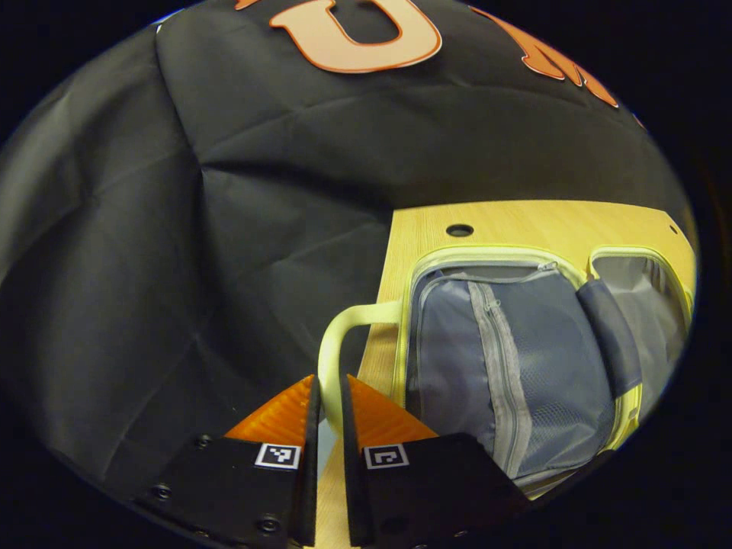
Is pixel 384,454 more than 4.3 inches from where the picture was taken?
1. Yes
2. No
2. No
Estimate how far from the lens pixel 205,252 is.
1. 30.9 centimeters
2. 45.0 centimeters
2. 45.0 centimeters
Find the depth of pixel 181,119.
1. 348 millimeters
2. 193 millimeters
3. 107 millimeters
1. 348 millimeters
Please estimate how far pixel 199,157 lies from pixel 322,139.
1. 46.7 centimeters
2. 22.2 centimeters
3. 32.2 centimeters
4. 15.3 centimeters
3. 32.2 centimeters
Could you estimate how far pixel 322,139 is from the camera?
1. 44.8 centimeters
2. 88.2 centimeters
1. 44.8 centimeters
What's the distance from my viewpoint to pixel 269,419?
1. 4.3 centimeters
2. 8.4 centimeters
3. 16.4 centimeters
2. 8.4 centimeters
